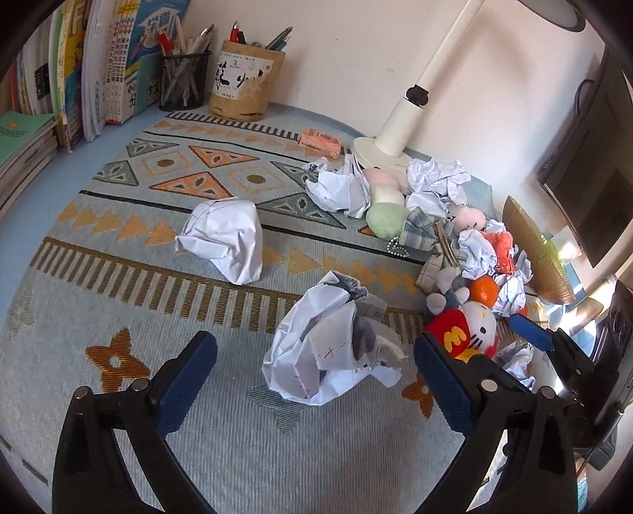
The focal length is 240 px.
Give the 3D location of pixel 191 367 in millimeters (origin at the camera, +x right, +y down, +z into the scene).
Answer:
(-47, 40, 79)

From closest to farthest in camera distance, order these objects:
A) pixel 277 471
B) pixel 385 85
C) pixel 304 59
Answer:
pixel 277 471 → pixel 304 59 → pixel 385 85

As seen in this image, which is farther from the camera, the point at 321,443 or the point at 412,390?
the point at 412,390

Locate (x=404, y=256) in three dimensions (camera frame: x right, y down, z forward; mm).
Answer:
(90, -8, 229)

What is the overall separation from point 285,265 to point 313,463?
0.13 metres

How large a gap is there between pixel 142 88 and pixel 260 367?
41.1cm

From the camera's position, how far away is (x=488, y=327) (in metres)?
0.15

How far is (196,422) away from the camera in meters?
0.10

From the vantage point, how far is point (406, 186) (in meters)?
0.30

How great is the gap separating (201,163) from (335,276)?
19.7 cm

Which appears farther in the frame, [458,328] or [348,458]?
[458,328]

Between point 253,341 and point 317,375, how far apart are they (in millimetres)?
47

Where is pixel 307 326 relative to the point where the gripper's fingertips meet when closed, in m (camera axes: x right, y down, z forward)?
(-0.002, -0.007, -0.024)

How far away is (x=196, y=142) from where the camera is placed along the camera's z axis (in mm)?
239

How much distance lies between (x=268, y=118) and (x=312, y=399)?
1.265 feet

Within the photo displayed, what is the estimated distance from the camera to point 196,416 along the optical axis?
96 mm

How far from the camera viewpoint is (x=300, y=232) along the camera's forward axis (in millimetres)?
202

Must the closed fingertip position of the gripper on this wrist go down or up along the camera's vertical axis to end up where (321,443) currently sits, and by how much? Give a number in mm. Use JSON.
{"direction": "down", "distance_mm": 65}

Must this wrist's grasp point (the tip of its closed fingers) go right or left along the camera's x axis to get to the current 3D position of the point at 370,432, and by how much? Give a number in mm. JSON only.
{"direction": "right", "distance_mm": 35}

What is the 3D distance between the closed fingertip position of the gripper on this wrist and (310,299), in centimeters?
2.8

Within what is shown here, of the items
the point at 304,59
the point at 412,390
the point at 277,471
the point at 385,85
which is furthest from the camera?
the point at 385,85

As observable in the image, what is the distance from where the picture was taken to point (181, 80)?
0.818 feet

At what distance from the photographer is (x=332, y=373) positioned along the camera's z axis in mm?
113

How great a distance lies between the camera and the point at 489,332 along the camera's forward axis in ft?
0.51

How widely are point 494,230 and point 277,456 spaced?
0.34 metres

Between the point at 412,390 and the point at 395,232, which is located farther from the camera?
the point at 395,232

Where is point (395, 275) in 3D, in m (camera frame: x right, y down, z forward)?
(0.073, 0.010, 0.210)
